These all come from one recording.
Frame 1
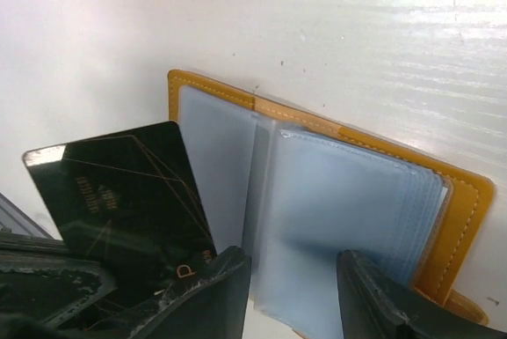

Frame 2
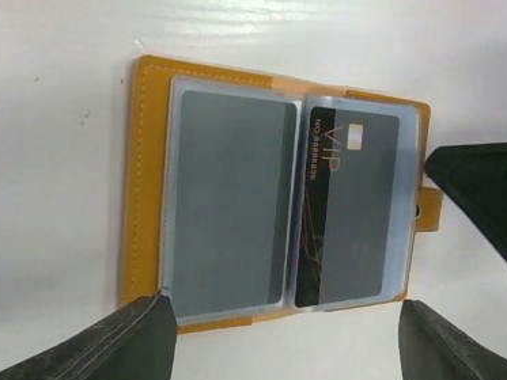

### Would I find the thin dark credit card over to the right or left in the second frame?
right

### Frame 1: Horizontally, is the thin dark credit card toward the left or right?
left

